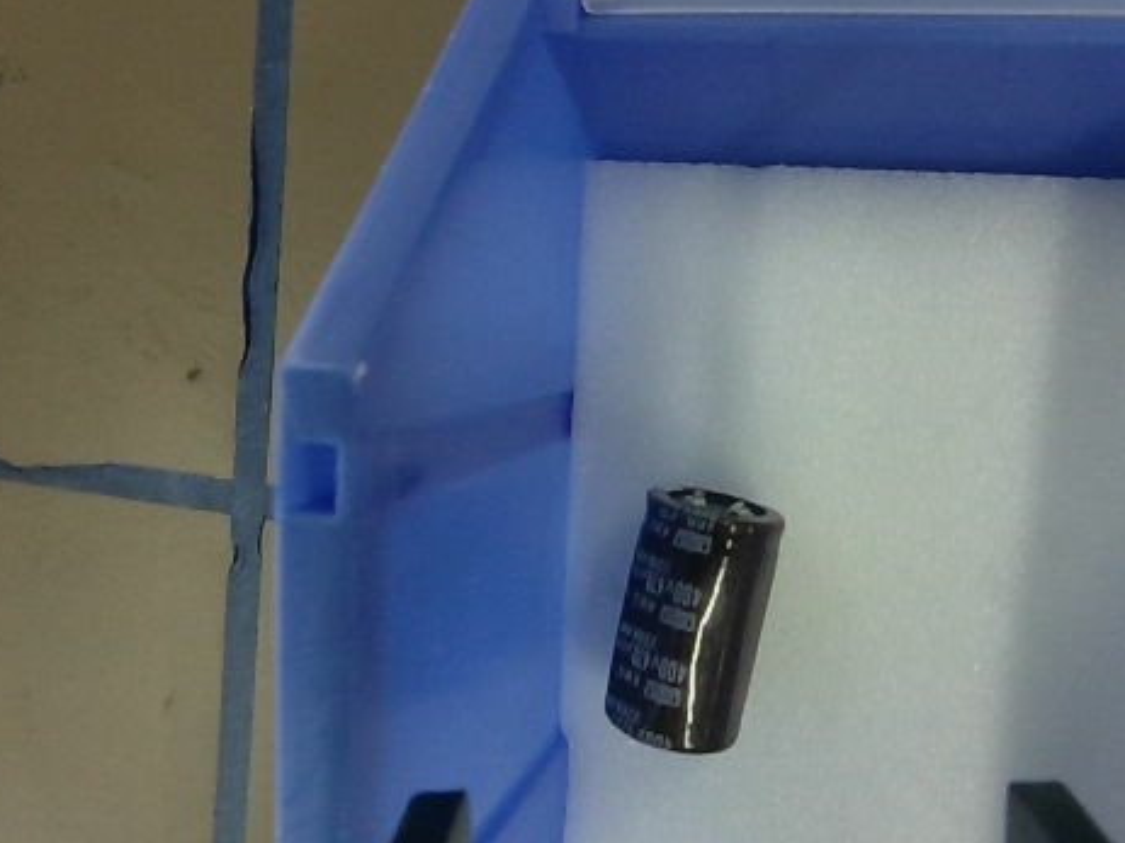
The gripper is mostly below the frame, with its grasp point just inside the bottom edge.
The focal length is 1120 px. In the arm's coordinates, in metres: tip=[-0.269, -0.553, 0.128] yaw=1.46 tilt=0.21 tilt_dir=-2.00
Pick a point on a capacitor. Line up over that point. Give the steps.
Capacitor: pixel (700, 576)
Spot straight below the gripper: (794, 655)
Offset right in the picture ~ -0.017 m
Offset up in the picture ~ 0.024 m
Picture right, in the arm's axes = (cos(yaw), sin(yaw)) = (cos(1.46), sin(1.46)) = (0.111, 0.994)
Picture up, in the arm's axes = (-sin(yaw), cos(yaw)) = (-0.994, 0.111)
Move = offset right * picture right + offset up * picture up = -0.017 * (0.111, 0.994) + 0.024 * (-0.994, 0.111) = (-0.026, -0.014) m
Goal = tip + move = (-0.269, -0.553) + (-0.026, -0.014) = (-0.295, -0.567) m
Length of the move = sqrt((-0.026)**2 + (-0.014)**2) = 0.030 m
Lined up before moving (within 0.02 m)? 0.030 >= 0.02, so no
